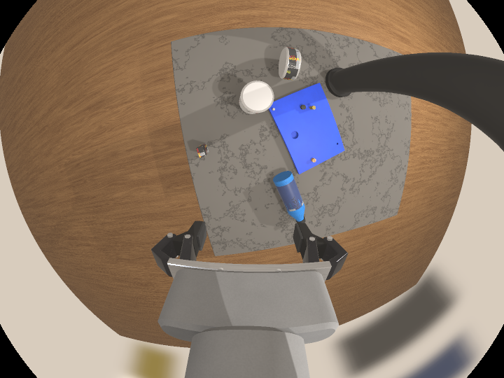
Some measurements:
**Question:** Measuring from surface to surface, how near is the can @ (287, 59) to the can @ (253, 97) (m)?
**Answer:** 0.059

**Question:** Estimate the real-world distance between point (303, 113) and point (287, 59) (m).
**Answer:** 0.155

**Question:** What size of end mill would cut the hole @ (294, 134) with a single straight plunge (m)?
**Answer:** 0.022

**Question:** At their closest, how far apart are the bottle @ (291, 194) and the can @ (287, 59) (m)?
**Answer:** 0.244

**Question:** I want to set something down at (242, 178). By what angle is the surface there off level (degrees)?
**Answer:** 0

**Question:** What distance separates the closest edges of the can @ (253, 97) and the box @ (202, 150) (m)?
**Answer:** 0.130

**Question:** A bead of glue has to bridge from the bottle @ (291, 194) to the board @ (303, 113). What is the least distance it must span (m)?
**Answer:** 0.023

